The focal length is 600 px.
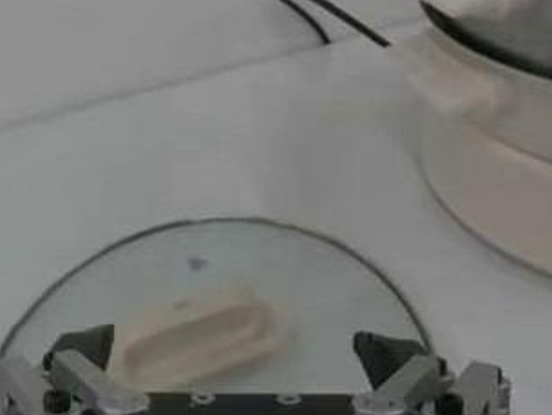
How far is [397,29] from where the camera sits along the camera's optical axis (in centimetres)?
72.6

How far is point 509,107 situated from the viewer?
1.154 feet

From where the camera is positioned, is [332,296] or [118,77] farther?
[118,77]

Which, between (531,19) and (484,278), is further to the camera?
(484,278)

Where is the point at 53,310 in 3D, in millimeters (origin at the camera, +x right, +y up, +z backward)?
(-160, -74, -411)

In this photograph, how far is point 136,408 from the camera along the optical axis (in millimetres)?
150

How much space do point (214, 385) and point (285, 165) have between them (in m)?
0.225

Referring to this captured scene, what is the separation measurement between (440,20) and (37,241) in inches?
13.49

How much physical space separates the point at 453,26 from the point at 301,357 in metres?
0.217

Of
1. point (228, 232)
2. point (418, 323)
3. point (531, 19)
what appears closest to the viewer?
point (531, 19)

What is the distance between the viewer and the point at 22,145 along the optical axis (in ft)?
1.928

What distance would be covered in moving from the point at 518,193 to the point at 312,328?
14.9 cm

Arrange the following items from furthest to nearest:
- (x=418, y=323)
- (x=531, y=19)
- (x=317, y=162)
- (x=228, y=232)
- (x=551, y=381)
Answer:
(x=317, y=162)
(x=228, y=232)
(x=418, y=323)
(x=551, y=381)
(x=531, y=19)

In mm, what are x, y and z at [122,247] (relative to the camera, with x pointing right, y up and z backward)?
(-120, -31, -454)

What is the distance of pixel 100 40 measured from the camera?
600 millimetres

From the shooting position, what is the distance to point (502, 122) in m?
0.363

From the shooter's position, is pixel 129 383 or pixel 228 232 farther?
pixel 228 232

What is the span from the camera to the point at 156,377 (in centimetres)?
33.8

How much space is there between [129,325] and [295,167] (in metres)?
0.232

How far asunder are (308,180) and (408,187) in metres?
0.079

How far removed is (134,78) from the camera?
25.11 inches

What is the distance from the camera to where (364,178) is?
0.501m

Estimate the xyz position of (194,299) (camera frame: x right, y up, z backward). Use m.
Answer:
(-0.048, -0.053, -0.342)
